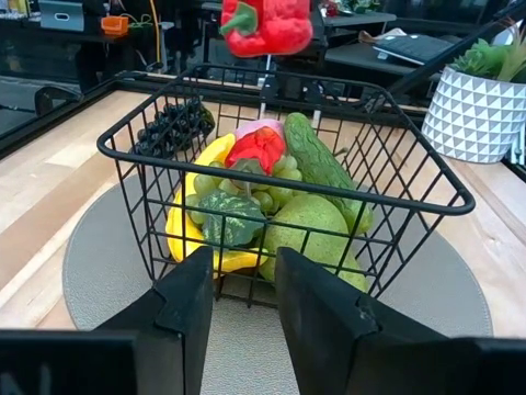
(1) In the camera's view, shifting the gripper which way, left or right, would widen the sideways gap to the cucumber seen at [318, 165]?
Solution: Left.
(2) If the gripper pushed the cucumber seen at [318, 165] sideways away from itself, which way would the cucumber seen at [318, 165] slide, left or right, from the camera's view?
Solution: Right.
